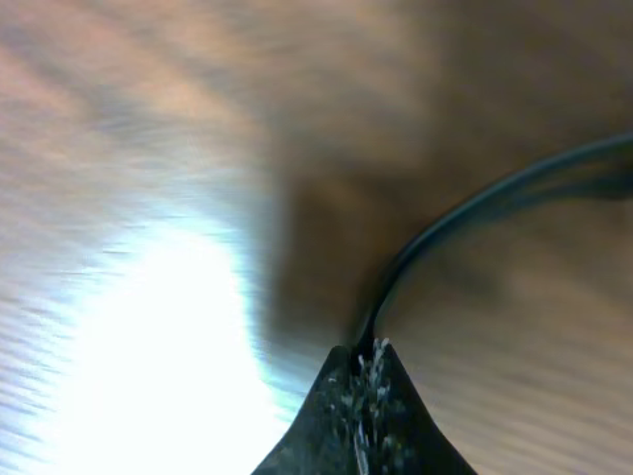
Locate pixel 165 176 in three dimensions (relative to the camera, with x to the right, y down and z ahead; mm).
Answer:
(-35, -14, 104)

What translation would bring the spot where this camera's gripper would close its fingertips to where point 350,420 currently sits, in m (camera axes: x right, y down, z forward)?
(-0.003, -0.006, -0.029)

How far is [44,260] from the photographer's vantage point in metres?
0.108

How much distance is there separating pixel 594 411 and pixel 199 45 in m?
0.137

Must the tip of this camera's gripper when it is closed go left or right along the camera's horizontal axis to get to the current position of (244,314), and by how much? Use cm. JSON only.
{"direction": "left", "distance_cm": 2.5}

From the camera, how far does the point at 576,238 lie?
10.3 cm

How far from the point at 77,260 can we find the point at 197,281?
29 mm

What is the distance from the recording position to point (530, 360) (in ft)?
0.356

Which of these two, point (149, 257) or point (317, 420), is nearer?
point (317, 420)

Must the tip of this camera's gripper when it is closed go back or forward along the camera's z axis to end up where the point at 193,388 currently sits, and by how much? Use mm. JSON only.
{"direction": "forward", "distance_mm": 18}

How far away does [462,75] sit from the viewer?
0.098 meters

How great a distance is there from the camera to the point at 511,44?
9.6 centimetres

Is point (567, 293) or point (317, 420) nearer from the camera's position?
point (317, 420)

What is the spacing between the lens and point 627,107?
0.098 meters

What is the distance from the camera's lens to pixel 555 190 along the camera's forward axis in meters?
0.101

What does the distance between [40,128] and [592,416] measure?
0.517 feet

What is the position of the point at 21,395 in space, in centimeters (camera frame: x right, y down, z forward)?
(-7.4, 4.0, 11.4)

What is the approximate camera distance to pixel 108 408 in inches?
4.48

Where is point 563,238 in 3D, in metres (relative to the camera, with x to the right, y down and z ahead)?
(0.063, 0.000, 0.103)

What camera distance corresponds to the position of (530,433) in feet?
0.367

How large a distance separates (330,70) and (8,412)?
0.117m

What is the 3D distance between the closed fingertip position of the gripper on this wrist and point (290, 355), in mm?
21

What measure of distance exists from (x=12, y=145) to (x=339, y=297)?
0.084m

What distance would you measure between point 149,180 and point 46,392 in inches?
2.40
